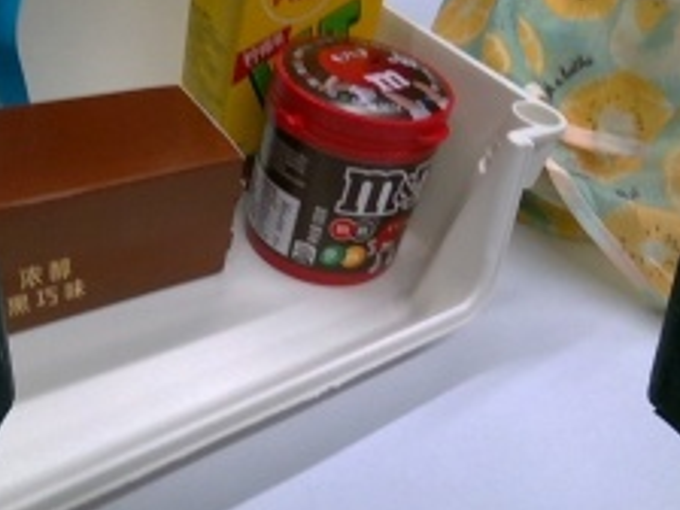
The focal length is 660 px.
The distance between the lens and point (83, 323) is 21.5 cm.
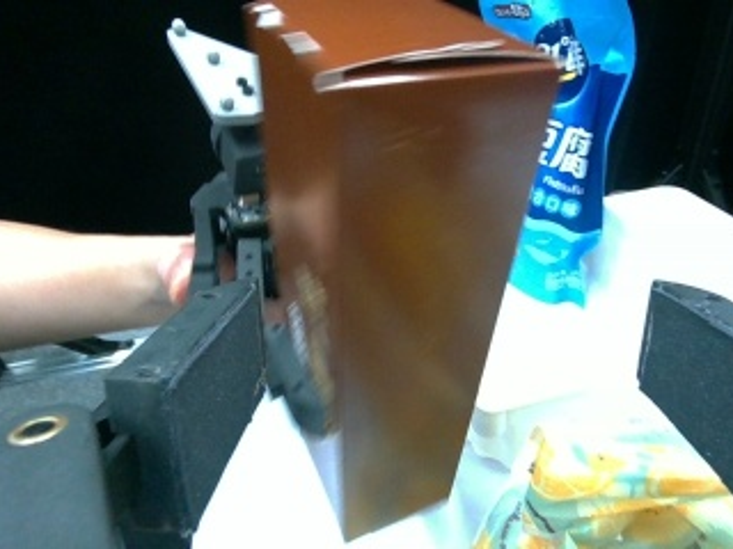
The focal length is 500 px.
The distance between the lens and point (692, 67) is 132.9 cm.
